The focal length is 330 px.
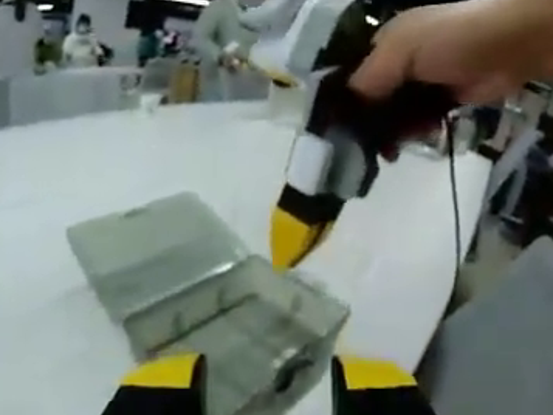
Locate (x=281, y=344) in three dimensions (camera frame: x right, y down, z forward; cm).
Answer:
(0.5, 13.0, 29.4)

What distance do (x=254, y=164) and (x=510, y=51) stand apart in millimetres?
634

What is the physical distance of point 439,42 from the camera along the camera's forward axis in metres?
0.147

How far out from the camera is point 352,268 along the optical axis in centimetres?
43.2

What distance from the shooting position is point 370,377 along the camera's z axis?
8.9cm

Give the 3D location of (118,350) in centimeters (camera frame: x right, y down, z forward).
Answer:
(-14.0, 12.8, 24.9)

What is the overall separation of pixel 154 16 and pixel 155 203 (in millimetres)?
4115

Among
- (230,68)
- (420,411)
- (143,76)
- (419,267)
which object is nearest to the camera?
(420,411)

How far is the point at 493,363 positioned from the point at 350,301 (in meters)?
0.184

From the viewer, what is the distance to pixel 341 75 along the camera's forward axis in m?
0.178

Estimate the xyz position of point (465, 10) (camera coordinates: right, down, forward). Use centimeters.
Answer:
(10.9, -11.3, 14.0)

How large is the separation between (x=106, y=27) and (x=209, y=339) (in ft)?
17.196

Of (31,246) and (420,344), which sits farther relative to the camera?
(31,246)

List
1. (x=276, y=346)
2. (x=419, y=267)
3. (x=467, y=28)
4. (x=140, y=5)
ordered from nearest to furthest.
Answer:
(x=467, y=28) < (x=276, y=346) < (x=419, y=267) < (x=140, y=5)

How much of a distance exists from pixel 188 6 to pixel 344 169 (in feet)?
17.254

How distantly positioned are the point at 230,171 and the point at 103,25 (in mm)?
4844

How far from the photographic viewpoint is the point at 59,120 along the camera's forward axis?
3.121ft

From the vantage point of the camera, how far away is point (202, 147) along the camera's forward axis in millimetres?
805

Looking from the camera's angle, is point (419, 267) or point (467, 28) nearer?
point (467, 28)

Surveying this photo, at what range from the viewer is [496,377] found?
0.209m

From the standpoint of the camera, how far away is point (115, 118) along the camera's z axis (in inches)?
39.86

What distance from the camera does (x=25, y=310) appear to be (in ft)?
0.833

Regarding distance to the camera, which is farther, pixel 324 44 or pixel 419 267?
pixel 419 267
